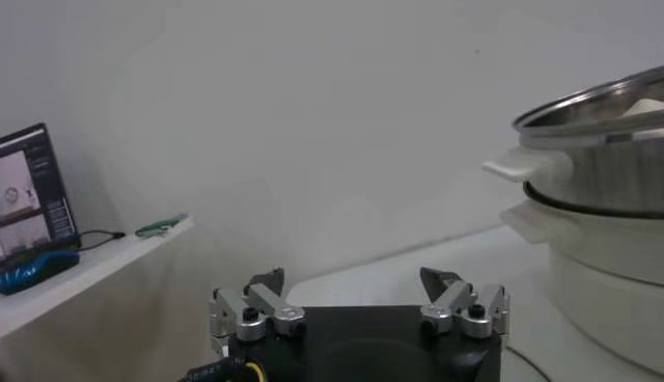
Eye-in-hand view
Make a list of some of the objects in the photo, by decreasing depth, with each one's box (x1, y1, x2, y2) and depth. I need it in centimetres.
1. laptop: [0, 124, 80, 271], 67.8 cm
2. green object: [135, 214, 188, 239], 53.8 cm
3. blue black device: [0, 250, 80, 295], 43.8 cm
4. white electric steamer pot: [483, 66, 664, 374], 25.7 cm

